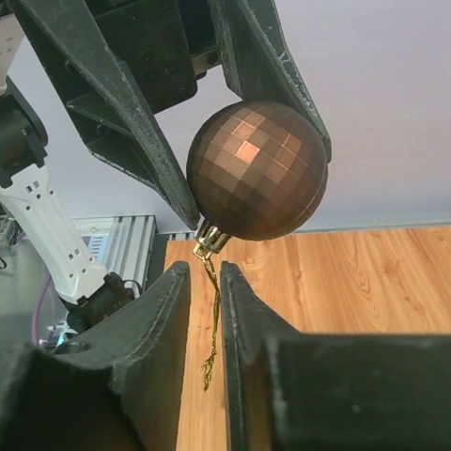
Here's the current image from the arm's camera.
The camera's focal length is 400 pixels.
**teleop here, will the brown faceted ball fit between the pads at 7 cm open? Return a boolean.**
True

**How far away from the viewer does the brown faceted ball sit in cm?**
12 cm

